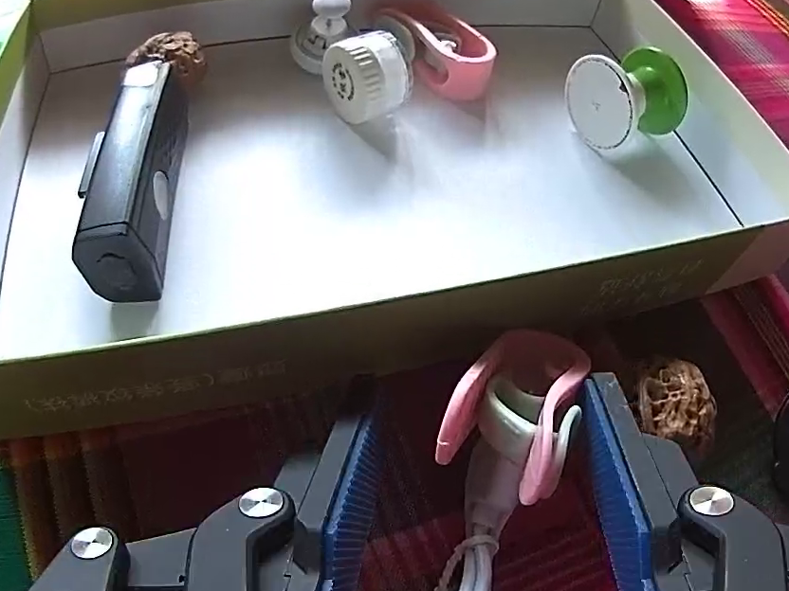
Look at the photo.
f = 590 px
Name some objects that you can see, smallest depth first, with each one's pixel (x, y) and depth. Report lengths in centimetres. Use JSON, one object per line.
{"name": "black rectangular device", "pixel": [128, 185], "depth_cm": 11.9}
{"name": "pink plastic clip", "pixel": [538, 363], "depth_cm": 12.6}
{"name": "white plastic knob", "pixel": [367, 76], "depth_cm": 16.8}
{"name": "green white suction hook", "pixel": [608, 100], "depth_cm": 19.0}
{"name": "pink plastic clip", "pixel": [454, 60], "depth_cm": 19.2}

